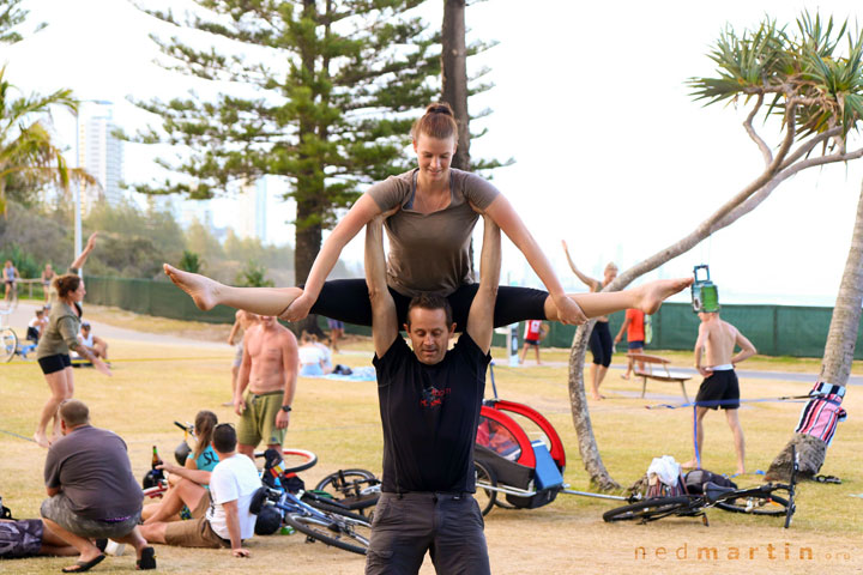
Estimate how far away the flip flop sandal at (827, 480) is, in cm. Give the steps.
Endpoints: (813, 479), (841, 481)
True size ≈ 30.1 cm
Size in the image = sqrt((841 - 813)^2 + (481 - 479)^2) = 28 px
Focal length ≈ 1000 px
Distance = focal length * true size / size in the image = 1000 * 30.1 / 28 = 1075.0 cm
